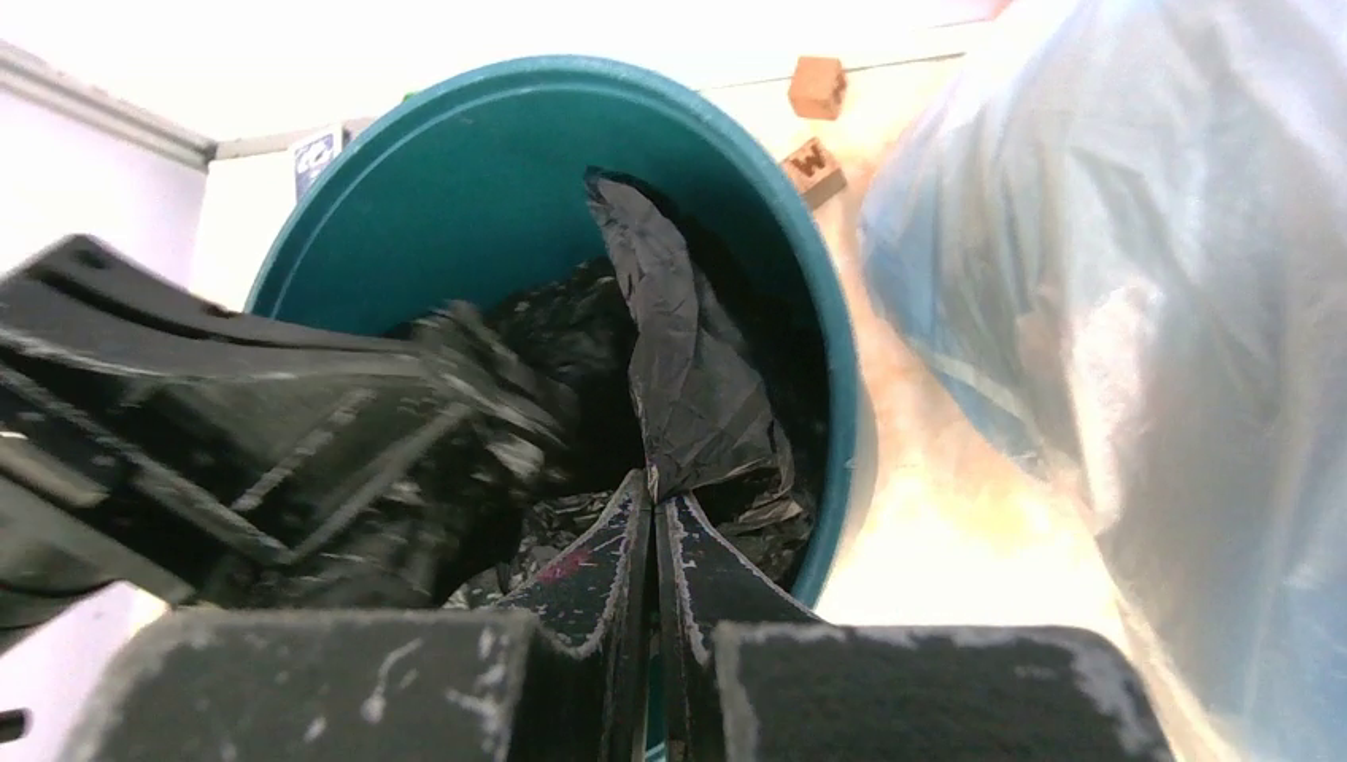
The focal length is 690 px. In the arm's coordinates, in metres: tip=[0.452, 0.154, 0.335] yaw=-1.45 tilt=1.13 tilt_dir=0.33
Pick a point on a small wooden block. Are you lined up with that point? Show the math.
Small wooden block: at (815, 91)
Spot straight below the gripper: (858, 517)
Error right in the image ≈ -0.008 m
Error up in the image ≈ 0.278 m
Image right, in the arm's axes = (cos(yaw), sin(yaw)) = (cos(-1.45), sin(-1.45)) = (0.121, -0.993)
Image up, in the arm's axes = (-sin(yaw), cos(yaw)) = (0.993, 0.121)
Move = error right × image right + error up × image up = -0.008 × (0.121, -0.993) + 0.278 × (0.993, 0.121) = (0.275, 0.042) m
New position = tip + move = (0.452, 0.154) + (0.275, 0.042) = (0.727, 0.196) m
Distance to move = √(0.275² + 0.042²) = 0.278 m
Lined up (within 0.02 m)? 0.278 ≥ 0.02, so no
